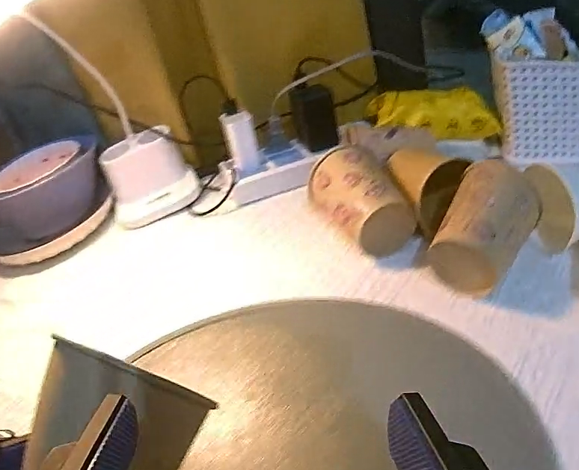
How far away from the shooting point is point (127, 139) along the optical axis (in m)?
0.518

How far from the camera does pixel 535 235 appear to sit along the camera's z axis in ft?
1.148

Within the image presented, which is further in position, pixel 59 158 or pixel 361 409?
pixel 59 158

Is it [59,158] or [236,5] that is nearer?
[236,5]

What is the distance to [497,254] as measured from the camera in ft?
0.935

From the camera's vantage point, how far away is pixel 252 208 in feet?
1.592

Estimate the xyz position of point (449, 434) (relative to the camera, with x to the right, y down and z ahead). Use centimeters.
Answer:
(8.9, 10.6, 22.3)

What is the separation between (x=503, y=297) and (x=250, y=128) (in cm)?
30.6

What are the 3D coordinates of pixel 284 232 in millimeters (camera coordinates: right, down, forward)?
(-5, -3, 434)

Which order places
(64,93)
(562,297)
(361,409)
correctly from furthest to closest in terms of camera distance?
(64,93) > (562,297) > (361,409)

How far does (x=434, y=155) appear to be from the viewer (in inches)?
14.63

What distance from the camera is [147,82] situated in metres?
0.488

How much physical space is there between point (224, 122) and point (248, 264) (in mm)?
175

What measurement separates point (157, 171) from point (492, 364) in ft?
1.364

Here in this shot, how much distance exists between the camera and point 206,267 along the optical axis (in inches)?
16.13

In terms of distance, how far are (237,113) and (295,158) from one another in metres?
0.081

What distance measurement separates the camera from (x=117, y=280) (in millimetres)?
417

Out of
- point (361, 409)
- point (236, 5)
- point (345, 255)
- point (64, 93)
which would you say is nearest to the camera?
point (361, 409)

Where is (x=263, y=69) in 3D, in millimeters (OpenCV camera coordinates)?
(-27, -187, 495)

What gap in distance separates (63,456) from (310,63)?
47.3cm

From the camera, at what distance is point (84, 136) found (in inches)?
20.99

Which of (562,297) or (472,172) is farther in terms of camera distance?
(472,172)

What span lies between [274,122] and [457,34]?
28.0 cm
